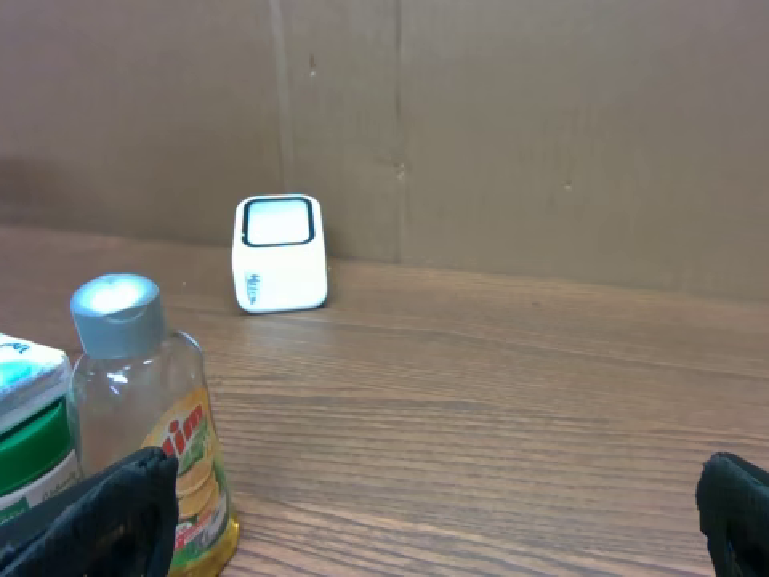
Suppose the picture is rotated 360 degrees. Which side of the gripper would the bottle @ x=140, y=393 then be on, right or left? Left.
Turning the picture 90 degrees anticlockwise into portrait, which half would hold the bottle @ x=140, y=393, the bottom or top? Bottom.
